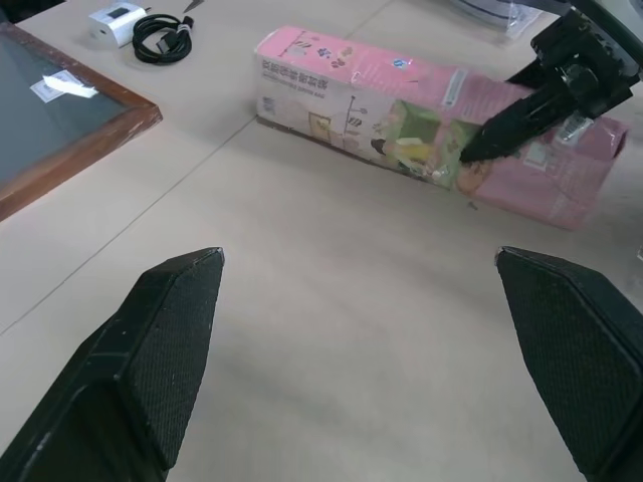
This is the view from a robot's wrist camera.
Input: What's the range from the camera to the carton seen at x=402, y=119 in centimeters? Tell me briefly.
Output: 28cm from the camera.
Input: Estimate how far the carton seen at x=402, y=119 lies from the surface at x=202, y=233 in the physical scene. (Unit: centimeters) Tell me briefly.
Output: The distance is about 16cm.
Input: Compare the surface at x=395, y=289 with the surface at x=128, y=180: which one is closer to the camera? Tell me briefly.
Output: The surface at x=395, y=289 is closest.
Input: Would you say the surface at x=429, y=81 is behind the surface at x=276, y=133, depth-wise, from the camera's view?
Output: no
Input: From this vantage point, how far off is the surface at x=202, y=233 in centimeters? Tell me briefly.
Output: About 27cm.
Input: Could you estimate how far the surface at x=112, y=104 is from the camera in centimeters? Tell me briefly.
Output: About 36cm.
